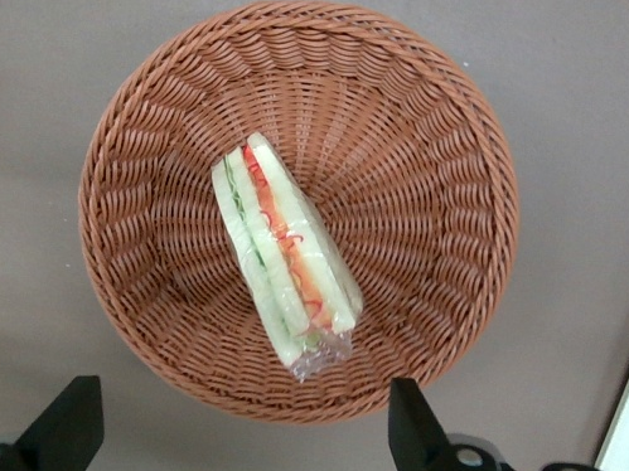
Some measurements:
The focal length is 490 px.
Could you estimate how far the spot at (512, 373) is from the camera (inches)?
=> 16.5 inches from the camera.
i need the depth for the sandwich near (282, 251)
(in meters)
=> 0.286 meters or so.
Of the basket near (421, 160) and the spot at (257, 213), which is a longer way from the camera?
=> My answer is the basket near (421, 160).
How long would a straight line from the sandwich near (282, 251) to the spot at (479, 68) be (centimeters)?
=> The distance is about 19.7 centimeters.
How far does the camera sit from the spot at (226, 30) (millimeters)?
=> I'd estimate 286 millimeters.
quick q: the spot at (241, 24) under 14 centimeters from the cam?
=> No
